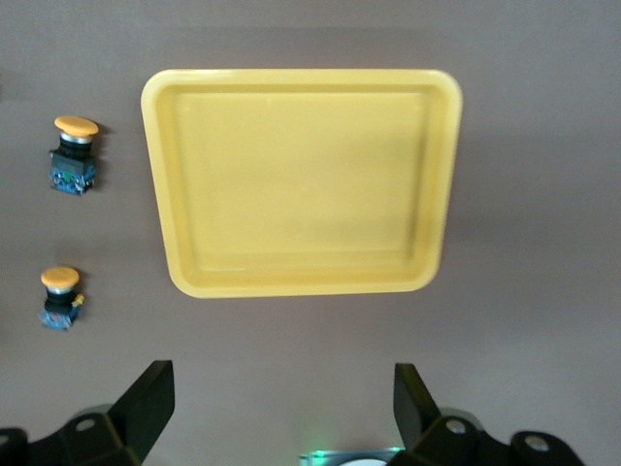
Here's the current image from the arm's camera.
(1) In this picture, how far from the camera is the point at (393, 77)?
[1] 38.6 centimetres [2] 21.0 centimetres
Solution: [1] 38.6 centimetres
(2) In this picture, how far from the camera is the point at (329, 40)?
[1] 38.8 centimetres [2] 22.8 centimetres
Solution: [1] 38.8 centimetres
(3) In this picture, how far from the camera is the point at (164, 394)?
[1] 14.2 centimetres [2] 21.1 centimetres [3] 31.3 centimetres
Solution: [1] 14.2 centimetres
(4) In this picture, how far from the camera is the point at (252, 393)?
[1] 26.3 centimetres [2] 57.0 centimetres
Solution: [2] 57.0 centimetres
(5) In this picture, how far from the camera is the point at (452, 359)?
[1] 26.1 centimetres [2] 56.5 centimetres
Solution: [2] 56.5 centimetres
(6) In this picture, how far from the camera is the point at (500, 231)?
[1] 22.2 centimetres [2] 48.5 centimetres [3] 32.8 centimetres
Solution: [2] 48.5 centimetres
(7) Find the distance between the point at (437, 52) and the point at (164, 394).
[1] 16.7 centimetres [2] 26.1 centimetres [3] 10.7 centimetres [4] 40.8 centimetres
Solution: [4] 40.8 centimetres
